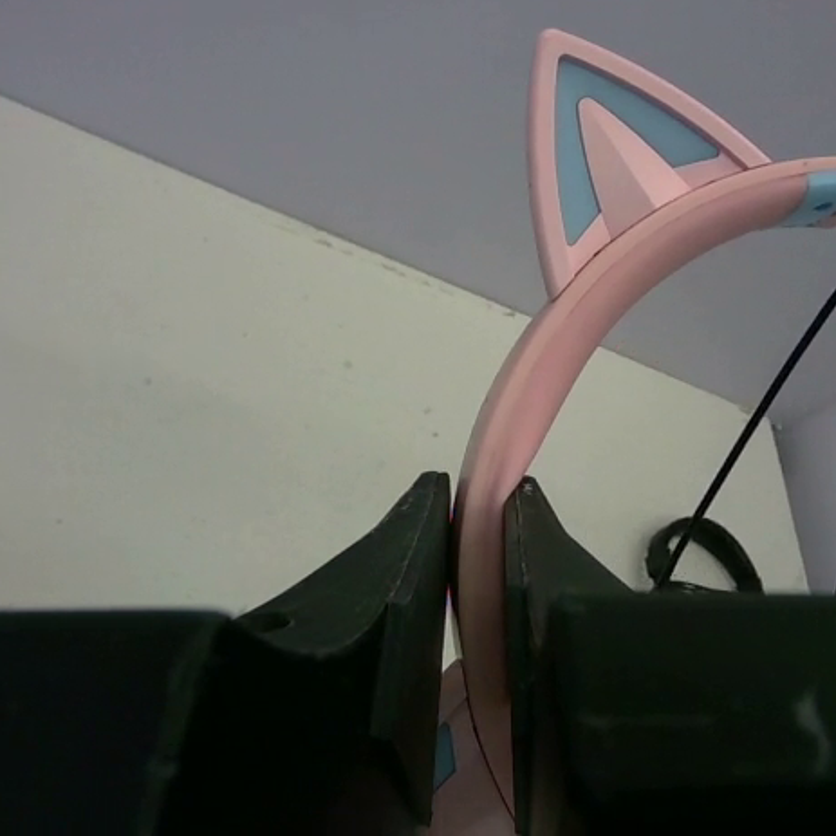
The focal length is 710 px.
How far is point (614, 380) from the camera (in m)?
0.889
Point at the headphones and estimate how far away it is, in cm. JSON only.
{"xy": [641, 181], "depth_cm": 13.6}
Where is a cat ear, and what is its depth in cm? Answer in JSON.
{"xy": [618, 141], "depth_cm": 13.7}
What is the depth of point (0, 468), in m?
0.480
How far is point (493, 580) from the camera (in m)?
0.127
